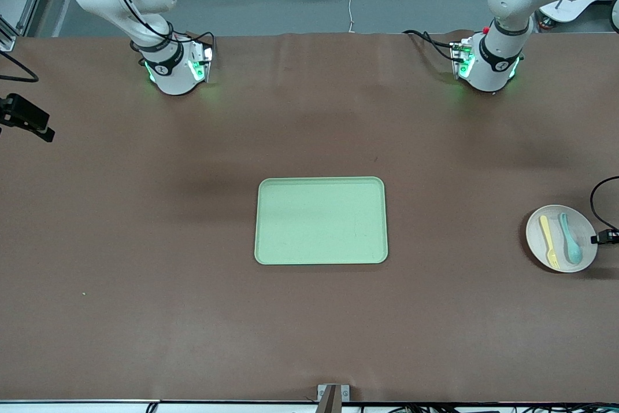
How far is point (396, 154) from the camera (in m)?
1.209
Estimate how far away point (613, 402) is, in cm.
94.1
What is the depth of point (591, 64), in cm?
132.1
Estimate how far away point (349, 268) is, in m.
1.081
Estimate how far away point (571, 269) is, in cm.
105.7
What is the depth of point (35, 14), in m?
2.533
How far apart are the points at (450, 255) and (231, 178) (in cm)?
69.9
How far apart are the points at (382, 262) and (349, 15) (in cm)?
200.1
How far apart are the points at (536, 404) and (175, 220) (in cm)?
109.9
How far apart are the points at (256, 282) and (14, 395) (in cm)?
66.5
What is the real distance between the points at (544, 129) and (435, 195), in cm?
43.7
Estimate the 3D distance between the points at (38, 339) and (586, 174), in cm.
165.0
